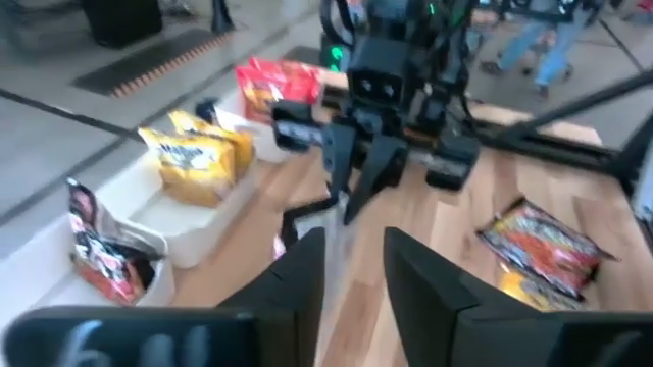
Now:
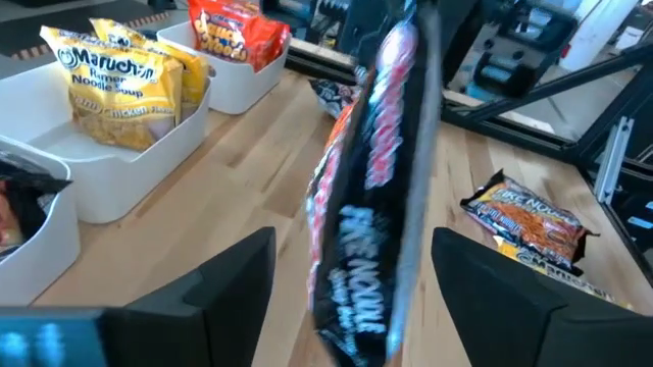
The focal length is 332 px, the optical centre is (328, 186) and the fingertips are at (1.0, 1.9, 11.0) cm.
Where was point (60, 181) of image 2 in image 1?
[163, 255]
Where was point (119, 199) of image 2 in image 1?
[198, 251]
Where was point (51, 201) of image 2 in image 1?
[157, 265]
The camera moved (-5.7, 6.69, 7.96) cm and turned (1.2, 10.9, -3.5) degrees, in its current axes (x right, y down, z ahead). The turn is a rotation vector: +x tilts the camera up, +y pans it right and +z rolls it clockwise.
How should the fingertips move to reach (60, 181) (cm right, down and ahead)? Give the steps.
In image 1: (163, 255)
Lens distortion: small
Corrected for the turn = (163, 255) rotated by (-1.2, -10.9, 3.5) degrees = (69, 258)
Parallax in y = 258 - 181 = 77 px
Pixels from centre = 258 - 186 = 72 px
Depth = (focal length × move down - pixels from centre × move ahead) / parallax = (332 × 6.69 - 72 × 7.96) / 77 = (2221.08 - 573.12) / 77 = 1647.96 / 77 = 21.4 cm
Right of the camera ≈ -17.5 cm
Down from the camera ≈ -0.3 cm
From the fingertips = (right, down, depth) - fingertips = (-17.5, -0.3, 21.4) - (1.0, 1.9, 11.0) = (-18.5, -2.2, 10.4) cm
If I closed now, would that point be between the fingertips? no
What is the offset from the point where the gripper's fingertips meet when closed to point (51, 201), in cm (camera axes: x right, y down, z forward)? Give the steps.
In image 1: (157, 265)
Lens distortion: small
Corrected for the turn = (157, 265) rotated by (-1.2, -10.9, 3.5) degrees = (60, 269)
Parallax in y = 269 - 201 = 68 px
Pixels from centre = 269 - 186 = 83 px
Depth = (focal length × move down - pixels from centre × move ahead) / parallax = (332 × 6.69 - 83 × 7.96) / 68 = (2221.08 - 660.68) / 68 = 1560.4 / 68 = 22.9 cm
Right of the camera ≈ -19.4 cm
Down from the camera ≈ 1.1 cm
From the fingertips = (right, down, depth) - fingertips = (-19.4, 1.1, 22.9) - (1.0, 1.9, 11.0) = (-20.4, -0.8, 11.9) cm
If I closed now, would that point be between the fingertips? no
